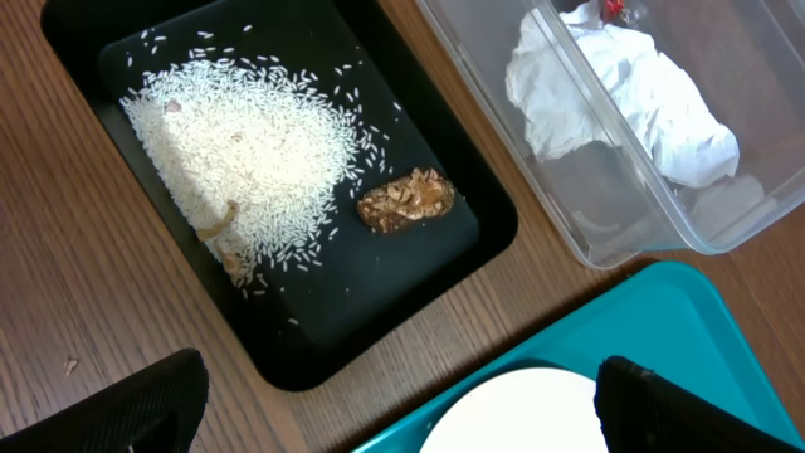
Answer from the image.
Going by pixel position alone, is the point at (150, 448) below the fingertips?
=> Yes.
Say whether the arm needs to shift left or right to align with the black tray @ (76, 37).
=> For the black tray @ (76, 37), it's left.
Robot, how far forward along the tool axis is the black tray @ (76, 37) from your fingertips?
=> Approximately 208 millimetres.
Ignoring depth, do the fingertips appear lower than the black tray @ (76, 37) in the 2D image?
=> Yes.
